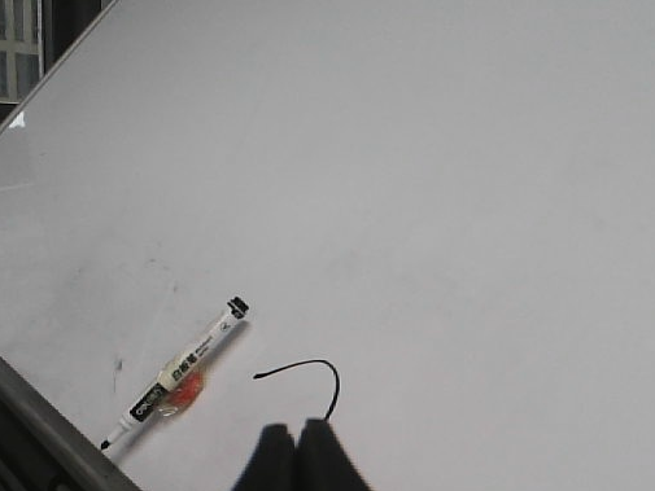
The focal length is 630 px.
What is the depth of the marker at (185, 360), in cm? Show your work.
Physical size ≈ 13.7 cm
Edge pixels: (102, 447), (243, 302)
Size in the image = √((243 - 102)² + (447 - 302)²) = 202 px
Distance from the camera = focal length × physical size / size in the image = 630 × 13.7 / 202 = 42.7 cm
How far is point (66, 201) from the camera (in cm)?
67.8
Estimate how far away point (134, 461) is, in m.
0.437
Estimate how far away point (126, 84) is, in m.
0.752
